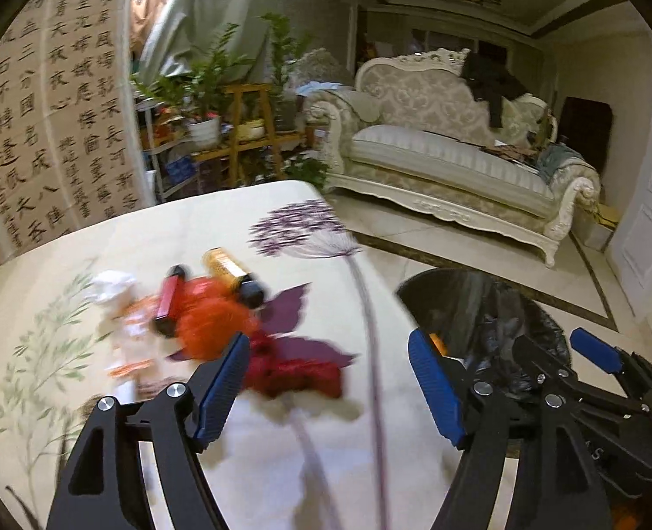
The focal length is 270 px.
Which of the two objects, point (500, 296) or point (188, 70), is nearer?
point (500, 296)

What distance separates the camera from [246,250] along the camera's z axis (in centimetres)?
26.8

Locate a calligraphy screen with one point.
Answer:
(42, 127)

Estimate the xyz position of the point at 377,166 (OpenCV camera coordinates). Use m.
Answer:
(0.298, -0.567, 1.451)

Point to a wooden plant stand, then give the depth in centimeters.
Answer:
(247, 122), 105.1 centimeters

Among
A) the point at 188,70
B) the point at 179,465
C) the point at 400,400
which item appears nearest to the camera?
the point at 179,465

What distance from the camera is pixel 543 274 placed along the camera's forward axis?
120.8 cm

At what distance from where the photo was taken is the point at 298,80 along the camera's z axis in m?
2.425

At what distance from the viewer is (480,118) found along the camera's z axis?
1.477 metres

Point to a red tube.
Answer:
[168, 297]

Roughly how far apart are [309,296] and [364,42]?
17.858 ft

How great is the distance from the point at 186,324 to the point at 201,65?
1199 millimetres

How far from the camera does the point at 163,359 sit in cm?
16.6

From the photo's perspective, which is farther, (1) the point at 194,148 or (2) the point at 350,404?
(1) the point at 194,148

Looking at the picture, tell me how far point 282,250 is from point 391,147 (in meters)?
1.299

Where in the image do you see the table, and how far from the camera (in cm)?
[150, 245], 27.4 cm

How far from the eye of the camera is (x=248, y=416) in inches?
5.59

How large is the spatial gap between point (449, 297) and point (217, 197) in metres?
0.380

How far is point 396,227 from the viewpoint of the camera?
1.484 metres

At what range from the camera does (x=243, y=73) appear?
1.192m

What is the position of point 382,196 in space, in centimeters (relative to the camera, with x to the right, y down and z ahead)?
(33.5, -41.1, 154.1)

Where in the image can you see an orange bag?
(212, 318)

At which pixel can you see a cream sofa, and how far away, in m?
[447, 158], 1.245 m
